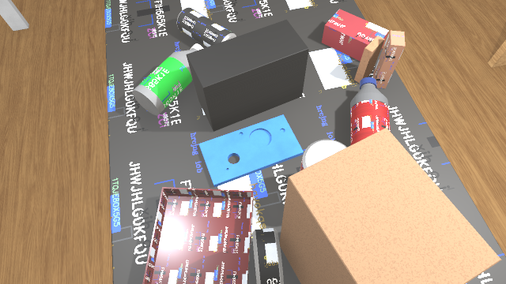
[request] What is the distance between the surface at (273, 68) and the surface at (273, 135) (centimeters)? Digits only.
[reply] 12.3
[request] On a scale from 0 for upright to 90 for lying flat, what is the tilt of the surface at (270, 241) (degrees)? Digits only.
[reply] 68
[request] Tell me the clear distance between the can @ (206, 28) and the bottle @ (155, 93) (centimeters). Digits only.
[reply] 2.1
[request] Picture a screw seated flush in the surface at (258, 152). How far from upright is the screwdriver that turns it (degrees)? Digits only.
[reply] 0
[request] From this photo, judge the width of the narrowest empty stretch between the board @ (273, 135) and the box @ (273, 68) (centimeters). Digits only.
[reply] 1.9
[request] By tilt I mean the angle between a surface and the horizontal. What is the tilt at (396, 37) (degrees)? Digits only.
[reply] 0
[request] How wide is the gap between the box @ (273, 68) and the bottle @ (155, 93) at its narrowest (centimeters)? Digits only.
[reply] 2.9
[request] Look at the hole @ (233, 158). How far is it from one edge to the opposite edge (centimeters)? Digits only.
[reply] 2.1
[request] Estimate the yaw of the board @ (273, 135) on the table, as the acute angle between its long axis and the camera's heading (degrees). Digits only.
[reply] 72
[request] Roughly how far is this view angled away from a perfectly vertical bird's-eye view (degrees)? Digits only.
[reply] 30
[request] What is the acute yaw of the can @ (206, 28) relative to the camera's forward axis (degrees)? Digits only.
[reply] 46
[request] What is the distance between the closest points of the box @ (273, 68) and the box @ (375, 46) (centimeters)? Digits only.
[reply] 11.3
